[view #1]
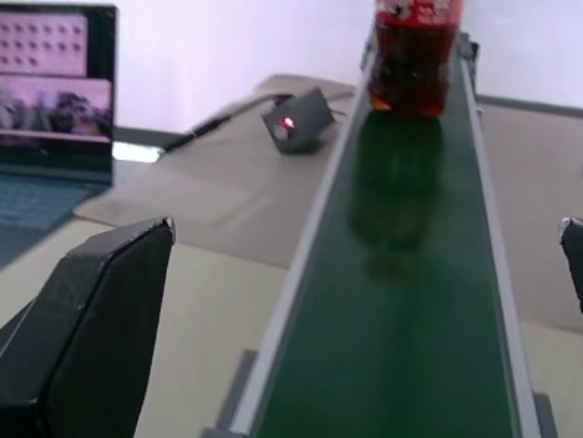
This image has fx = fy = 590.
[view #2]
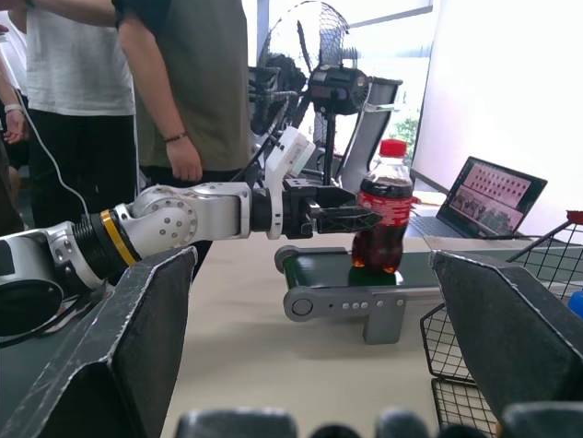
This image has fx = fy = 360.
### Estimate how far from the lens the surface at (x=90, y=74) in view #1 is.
0.773m

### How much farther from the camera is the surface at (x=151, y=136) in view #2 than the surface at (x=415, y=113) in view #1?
0.518m

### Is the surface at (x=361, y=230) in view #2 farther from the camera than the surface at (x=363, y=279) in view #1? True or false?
True

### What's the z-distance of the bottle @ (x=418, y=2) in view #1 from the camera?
0.370m

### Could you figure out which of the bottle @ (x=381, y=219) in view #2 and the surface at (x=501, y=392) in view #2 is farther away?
The bottle @ (x=381, y=219) in view #2

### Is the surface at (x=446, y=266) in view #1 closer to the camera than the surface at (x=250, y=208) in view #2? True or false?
True

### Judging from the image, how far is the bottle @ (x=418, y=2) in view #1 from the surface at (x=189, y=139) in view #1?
0.304m

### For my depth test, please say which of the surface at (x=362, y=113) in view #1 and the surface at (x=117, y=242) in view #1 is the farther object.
The surface at (x=362, y=113) in view #1

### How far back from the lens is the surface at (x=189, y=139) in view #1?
0.603m

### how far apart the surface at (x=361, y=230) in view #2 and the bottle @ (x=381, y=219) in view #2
0.023m

